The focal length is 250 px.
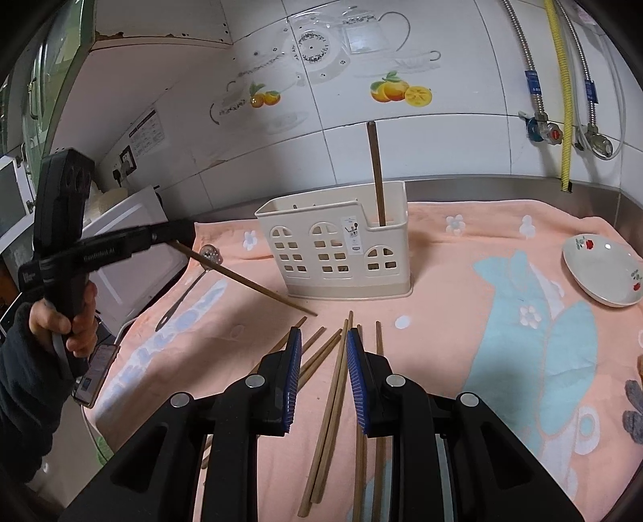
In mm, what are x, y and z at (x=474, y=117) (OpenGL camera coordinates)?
(250, 254, -285)

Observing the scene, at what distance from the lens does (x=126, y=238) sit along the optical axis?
141 mm

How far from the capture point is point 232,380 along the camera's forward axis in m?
0.275

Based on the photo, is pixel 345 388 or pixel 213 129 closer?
pixel 345 388

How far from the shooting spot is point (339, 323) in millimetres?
316

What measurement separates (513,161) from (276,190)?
0.468 m

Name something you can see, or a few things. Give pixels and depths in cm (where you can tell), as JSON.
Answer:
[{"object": "cream utensil caddy", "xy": [338, 249], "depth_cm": 30.6}, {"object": "phone", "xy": [95, 374]}, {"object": "peach towel", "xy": [462, 281], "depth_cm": 31.3}, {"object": "wooden chopstick", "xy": [245, 280]}, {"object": "white dish", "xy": [603, 269]}]

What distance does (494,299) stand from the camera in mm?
268

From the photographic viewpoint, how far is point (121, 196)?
549 mm

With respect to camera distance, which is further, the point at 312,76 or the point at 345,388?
the point at 312,76

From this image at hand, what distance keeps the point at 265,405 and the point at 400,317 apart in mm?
257

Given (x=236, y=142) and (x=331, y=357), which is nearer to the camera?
(x=331, y=357)

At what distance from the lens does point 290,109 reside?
37.5 centimetres

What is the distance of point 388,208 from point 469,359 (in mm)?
212

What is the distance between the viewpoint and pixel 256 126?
0.413m

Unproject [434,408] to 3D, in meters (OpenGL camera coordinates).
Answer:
(0.037, -0.045, -0.066)

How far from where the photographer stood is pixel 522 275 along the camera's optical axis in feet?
0.917

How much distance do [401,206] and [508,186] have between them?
223 mm
